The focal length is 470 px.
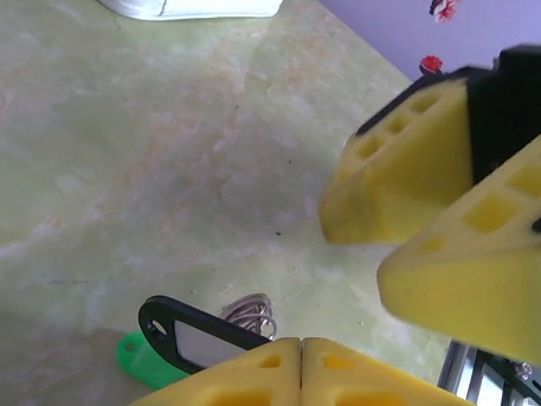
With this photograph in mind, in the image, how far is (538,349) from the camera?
0.317ft

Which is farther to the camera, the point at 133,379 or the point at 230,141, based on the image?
the point at 230,141

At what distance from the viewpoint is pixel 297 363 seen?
0.08 metres

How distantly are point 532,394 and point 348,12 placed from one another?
0.58 metres

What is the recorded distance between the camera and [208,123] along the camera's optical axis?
15.54 inches

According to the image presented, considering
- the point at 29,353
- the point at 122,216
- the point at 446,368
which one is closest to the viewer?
the point at 29,353

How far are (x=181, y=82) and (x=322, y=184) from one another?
154 mm

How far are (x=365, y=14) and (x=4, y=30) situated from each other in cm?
52.2

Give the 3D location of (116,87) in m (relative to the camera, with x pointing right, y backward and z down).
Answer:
(-0.121, -0.370, -0.092)

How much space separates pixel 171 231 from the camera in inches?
12.23

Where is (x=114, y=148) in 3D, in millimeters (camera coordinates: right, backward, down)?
(-109, -331, -38)

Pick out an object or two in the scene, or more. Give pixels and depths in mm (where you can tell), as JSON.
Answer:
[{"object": "green key", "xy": [133, 355], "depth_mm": 250}, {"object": "black key", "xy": [195, 333]}]

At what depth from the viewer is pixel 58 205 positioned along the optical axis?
0.934ft

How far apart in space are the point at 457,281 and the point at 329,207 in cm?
5.3

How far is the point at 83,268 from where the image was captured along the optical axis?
0.880ft

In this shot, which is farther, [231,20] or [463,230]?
[231,20]

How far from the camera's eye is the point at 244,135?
408 millimetres

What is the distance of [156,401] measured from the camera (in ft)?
0.23
